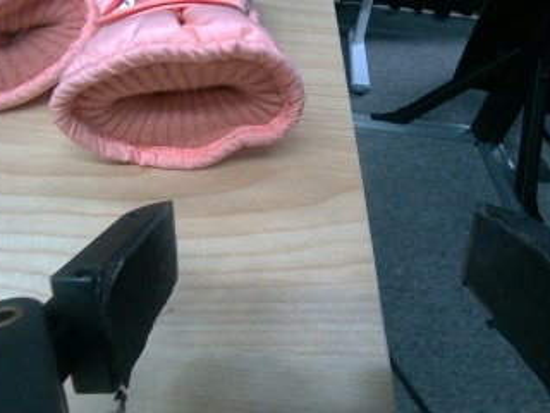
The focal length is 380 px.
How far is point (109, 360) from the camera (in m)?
0.065
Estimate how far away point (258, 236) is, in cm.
14.7
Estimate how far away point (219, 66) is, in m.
0.137
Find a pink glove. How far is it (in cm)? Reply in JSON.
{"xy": [177, 90], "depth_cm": 15.7}
